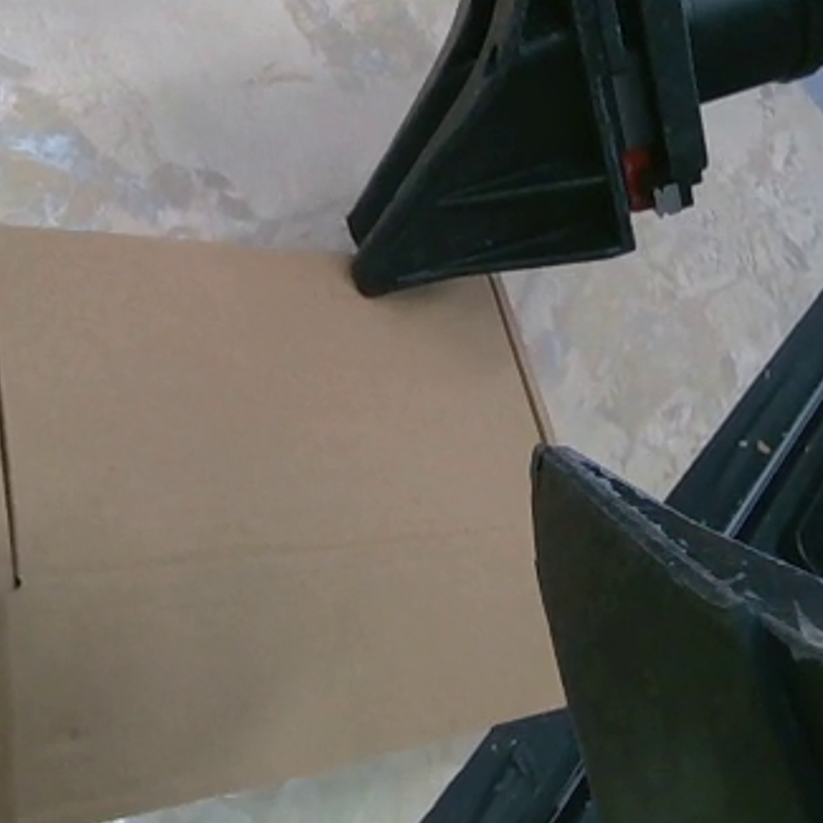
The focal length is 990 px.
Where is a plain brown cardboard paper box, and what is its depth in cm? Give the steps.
Position in the image: (244, 550)
Opposite edges: (226, 790), (258, 252)
Apparent size = sqrt((258 - 226)**2 + (790 - 252)**2) = 539 px
Physical size ~ 14.0 cm
Depth = focal length * physical size / apparent size = 990 * 14.0 / 539 = 25.7 cm
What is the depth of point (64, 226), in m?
0.32
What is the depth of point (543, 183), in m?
0.27
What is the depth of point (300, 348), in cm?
27.9
